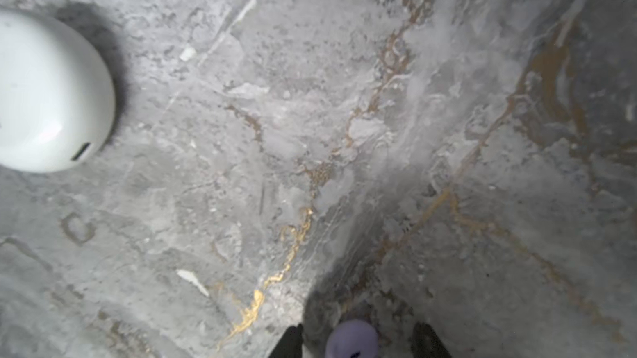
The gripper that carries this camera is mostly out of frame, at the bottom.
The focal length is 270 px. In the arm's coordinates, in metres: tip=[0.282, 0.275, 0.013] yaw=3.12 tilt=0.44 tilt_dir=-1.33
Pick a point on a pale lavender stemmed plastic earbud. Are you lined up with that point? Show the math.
Pale lavender stemmed plastic earbud: at (351, 348)
Going straight down, the gripper lands at: (354, 341)
Gap right in the image ≈ -0.001 m
Gap up in the image ≈ -0.001 m
Image right, in the arm's axes = (cos(yaw), sin(yaw)) = (cos(3.12), sin(3.12)) = (-1.000, 0.022)
Image up, in the arm's axes = (-sin(yaw), cos(yaw)) = (-0.022, -1.000)
Move = gap right × image right + gap up × image up = -0.001 × (-1.000, 0.022) + (-0.001) × (-0.022, -1.000) = (0.001, 0.001) m
New position = tip + move = (0.282, 0.275) + (0.001, 0.001) = (0.283, 0.276) m
Distance to move = √(0.001² + 0.001²) = 0.001 m
Lined up (within 0.02 m)? 0.001 < 0.02, so yes
